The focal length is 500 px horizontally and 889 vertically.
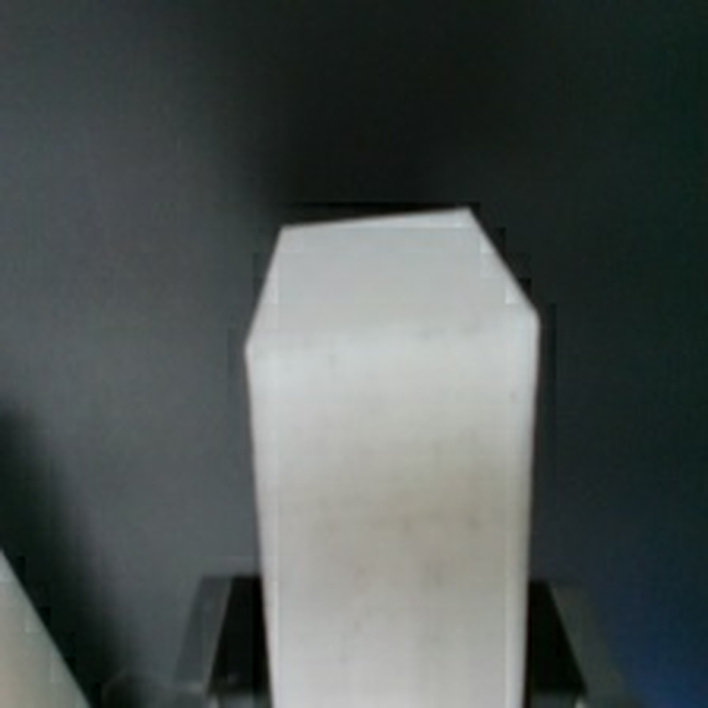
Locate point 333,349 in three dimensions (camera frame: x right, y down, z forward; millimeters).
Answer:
(-3, 0, 57)

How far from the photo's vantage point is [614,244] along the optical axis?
12.1cm

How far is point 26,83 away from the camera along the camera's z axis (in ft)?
0.289

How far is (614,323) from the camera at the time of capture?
12.8 centimetres

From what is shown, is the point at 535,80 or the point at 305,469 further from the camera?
the point at 535,80

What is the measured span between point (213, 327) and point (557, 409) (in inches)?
3.50

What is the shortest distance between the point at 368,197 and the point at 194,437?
5.0 centimetres

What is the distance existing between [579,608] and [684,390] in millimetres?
84

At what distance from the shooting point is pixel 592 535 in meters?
0.149

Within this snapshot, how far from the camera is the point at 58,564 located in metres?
0.117

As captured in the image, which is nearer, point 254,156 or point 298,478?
point 298,478

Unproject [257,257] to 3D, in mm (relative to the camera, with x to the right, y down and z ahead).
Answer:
(-21, -11, 105)

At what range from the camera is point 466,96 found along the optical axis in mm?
104

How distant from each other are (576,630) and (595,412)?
2.71 inches

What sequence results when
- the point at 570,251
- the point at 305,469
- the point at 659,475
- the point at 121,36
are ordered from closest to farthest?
the point at 305,469, the point at 121,36, the point at 570,251, the point at 659,475

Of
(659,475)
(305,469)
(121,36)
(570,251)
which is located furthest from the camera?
(659,475)

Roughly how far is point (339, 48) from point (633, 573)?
13.1 centimetres

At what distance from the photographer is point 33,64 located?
0.287 ft

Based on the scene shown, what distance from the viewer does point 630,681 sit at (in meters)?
0.173

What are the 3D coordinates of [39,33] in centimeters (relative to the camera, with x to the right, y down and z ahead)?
(-5.5, -3.1, 8.6)

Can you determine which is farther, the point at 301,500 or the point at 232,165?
the point at 232,165

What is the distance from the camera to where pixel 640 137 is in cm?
11.4

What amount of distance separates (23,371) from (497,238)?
0.103 meters
